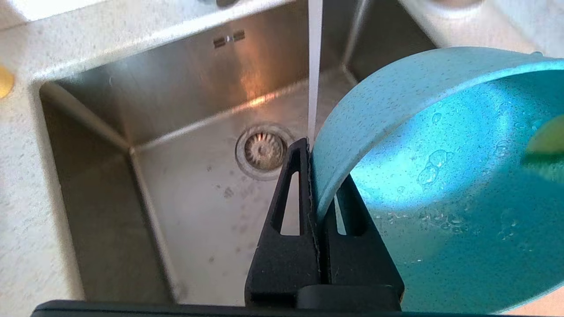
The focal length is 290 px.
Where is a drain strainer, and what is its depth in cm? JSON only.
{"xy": [265, 139], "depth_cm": 58.7}
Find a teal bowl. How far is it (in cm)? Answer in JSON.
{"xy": [428, 131], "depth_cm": 14.6}
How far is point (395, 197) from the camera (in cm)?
16.1
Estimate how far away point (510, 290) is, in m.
0.123
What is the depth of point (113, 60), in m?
0.382
